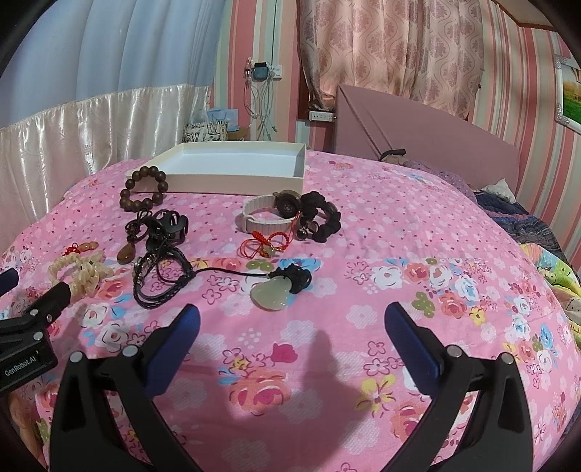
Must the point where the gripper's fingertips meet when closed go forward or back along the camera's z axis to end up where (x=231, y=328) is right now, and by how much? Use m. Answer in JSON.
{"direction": "forward", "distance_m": 0.027}

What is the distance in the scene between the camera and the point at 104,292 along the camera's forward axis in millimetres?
163

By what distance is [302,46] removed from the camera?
3.111 feet

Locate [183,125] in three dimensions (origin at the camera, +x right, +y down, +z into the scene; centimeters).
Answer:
(-44.9, -47.3, 77.1)

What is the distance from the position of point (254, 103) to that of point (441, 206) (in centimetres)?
126.6

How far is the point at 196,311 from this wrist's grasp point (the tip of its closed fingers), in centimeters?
5.6

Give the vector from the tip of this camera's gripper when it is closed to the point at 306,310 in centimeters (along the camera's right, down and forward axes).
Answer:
(1.1, 2.3, 4.6)

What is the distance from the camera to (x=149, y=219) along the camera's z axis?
20.3 cm

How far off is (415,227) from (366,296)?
0.164 m

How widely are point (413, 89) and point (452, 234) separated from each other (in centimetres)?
143.6

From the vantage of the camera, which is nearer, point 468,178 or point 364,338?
point 364,338

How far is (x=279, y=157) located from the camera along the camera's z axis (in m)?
0.508

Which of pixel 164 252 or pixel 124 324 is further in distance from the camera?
pixel 164 252

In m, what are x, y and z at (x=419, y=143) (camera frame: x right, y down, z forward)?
(0.862, -0.637, 1.223)

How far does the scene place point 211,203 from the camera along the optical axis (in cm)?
31.8

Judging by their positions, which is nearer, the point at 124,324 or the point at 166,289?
the point at 124,324

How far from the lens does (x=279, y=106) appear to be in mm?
1220

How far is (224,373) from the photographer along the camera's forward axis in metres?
0.125

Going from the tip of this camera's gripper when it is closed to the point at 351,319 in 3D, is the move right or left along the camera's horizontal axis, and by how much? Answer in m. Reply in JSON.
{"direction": "right", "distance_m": 0.048}

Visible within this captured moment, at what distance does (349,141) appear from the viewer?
1229mm

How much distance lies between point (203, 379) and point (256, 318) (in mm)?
65

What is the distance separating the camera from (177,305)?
0.167 meters

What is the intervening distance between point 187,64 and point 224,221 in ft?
2.736

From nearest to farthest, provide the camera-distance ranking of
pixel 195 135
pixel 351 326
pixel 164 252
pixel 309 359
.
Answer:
1. pixel 309 359
2. pixel 351 326
3. pixel 164 252
4. pixel 195 135

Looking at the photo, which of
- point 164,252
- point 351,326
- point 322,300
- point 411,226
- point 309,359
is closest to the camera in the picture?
point 309,359

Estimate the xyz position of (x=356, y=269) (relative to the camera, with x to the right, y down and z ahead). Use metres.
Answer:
(0.066, 0.031, 0.219)

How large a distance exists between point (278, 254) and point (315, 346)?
0.360ft
